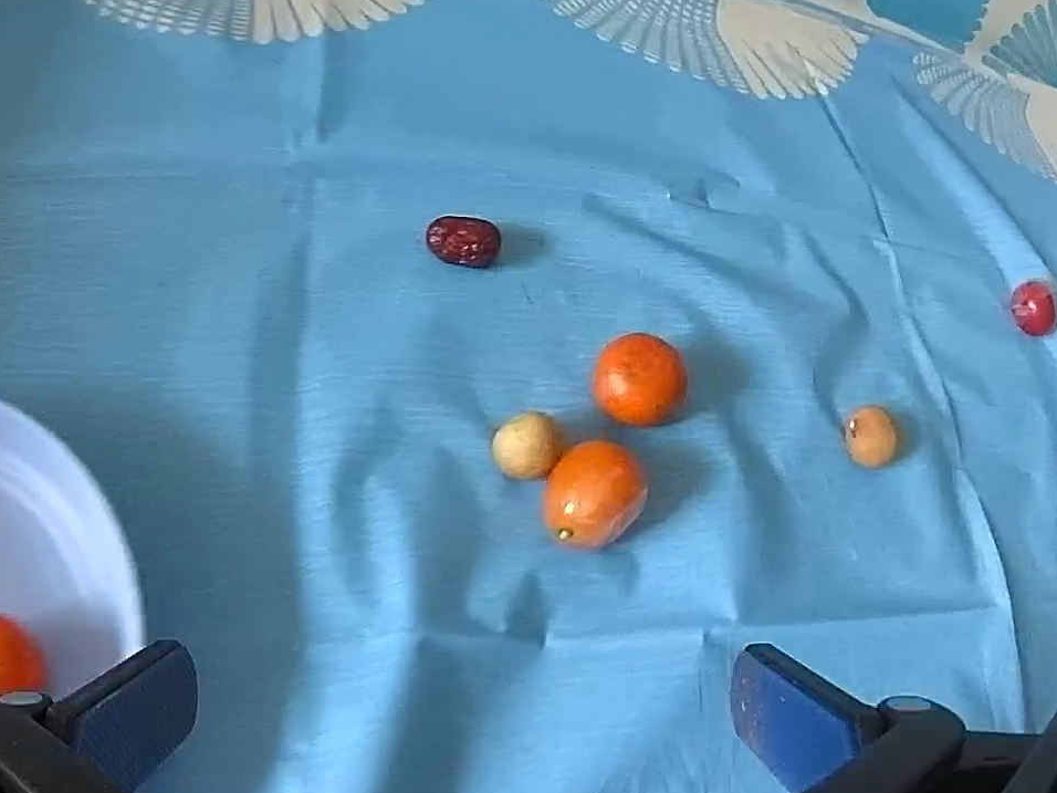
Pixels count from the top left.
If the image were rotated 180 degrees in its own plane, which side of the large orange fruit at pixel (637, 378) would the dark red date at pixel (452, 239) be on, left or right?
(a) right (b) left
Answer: a
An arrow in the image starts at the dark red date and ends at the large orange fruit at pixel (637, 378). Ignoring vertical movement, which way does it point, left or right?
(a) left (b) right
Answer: b
